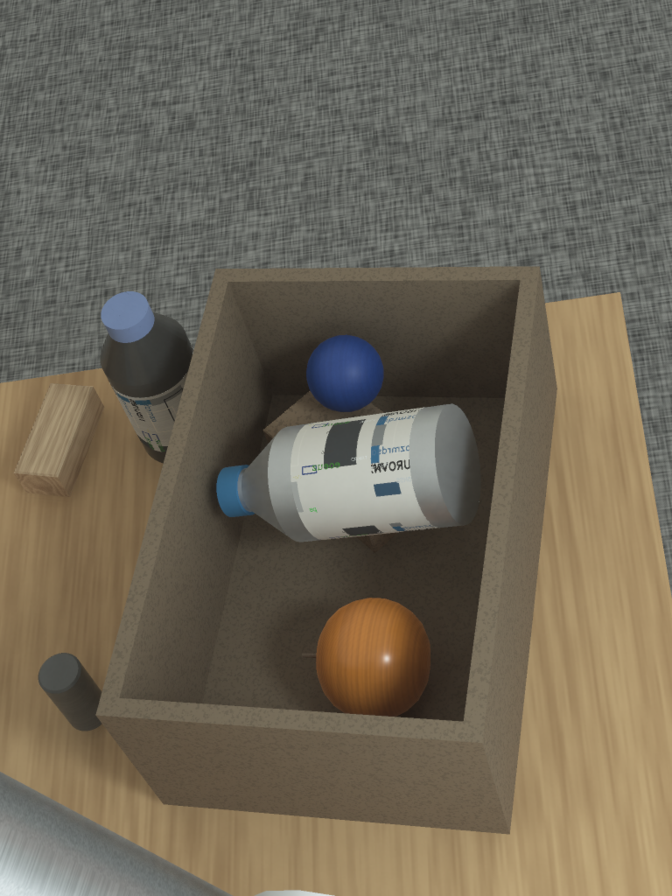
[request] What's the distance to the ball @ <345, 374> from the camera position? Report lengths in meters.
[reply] 0.923
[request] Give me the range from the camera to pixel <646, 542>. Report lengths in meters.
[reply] 0.923
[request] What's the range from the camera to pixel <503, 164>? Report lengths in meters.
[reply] 2.127
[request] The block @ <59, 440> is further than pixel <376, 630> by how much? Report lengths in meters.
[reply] 0.180
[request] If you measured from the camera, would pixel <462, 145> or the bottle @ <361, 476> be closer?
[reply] bottle @ <361, 476>
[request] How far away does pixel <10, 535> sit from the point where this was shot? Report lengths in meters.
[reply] 1.022
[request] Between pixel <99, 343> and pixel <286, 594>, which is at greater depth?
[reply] pixel <99, 343>
